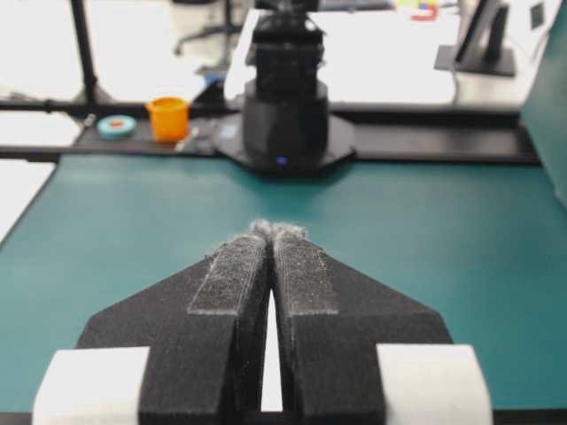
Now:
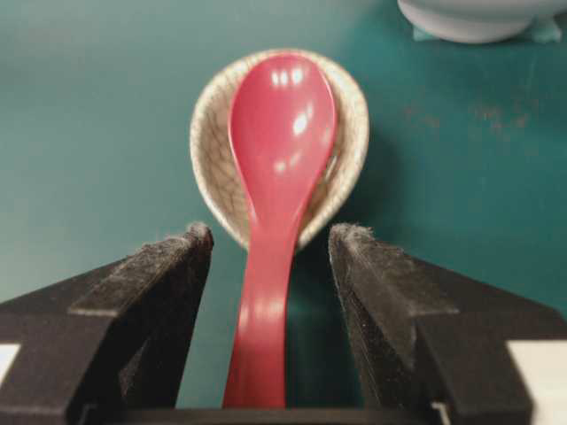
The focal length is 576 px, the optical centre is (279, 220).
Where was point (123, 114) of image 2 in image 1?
out of view
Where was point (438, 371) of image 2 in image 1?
on the gripper
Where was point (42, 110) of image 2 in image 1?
out of view
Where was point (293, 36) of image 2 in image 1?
out of view
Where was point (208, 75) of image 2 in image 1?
out of view
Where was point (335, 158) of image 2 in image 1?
out of view
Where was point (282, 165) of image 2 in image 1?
out of view
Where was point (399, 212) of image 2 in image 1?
out of view
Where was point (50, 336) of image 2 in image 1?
on the gripper
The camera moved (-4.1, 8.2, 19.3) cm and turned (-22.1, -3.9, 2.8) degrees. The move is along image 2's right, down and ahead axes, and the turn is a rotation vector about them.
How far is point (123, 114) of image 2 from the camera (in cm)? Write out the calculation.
Match in image 1: out of view, so can't triangulate
Estimated depth: about 24.9 cm
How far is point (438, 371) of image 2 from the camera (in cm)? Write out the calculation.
Match in image 1: it moves with the camera, so can't triangulate
Estimated depth: about 8.3 cm
